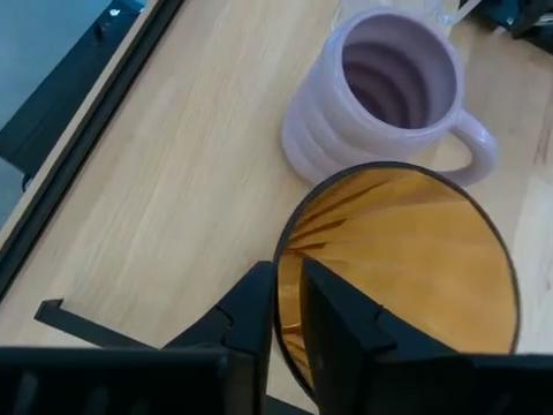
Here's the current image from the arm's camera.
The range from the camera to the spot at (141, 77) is 42.7cm.
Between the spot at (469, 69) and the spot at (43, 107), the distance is 76.8cm.
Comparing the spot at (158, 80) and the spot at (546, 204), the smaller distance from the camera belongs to the spot at (158, 80).
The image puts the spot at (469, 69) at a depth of 56.3cm.
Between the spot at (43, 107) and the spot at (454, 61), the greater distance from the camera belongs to the spot at (43, 107).
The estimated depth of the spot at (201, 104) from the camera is 28.8cm.
